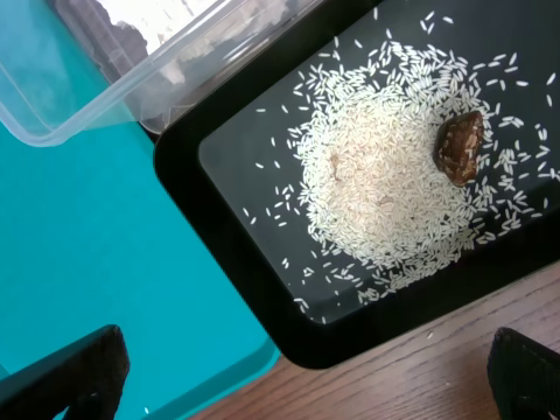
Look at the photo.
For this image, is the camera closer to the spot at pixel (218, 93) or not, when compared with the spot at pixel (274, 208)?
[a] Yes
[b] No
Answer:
a
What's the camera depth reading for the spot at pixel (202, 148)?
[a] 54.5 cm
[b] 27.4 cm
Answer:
b
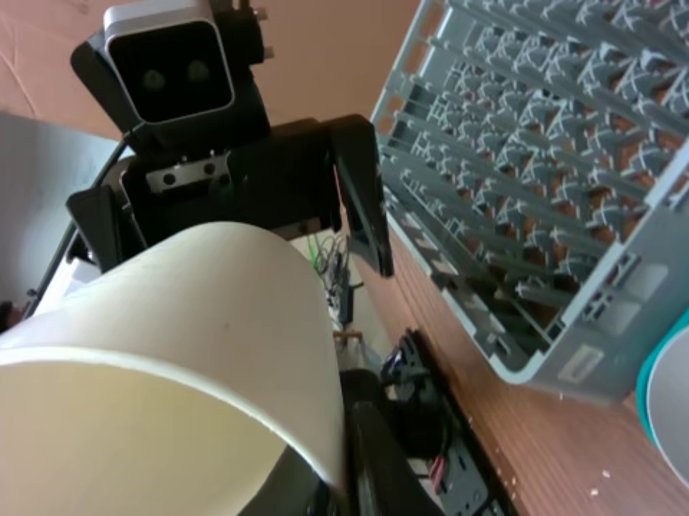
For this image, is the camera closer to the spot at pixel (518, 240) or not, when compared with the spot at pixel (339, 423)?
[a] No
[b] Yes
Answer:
a
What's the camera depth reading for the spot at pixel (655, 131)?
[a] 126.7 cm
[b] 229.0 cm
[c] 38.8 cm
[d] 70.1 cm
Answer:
c
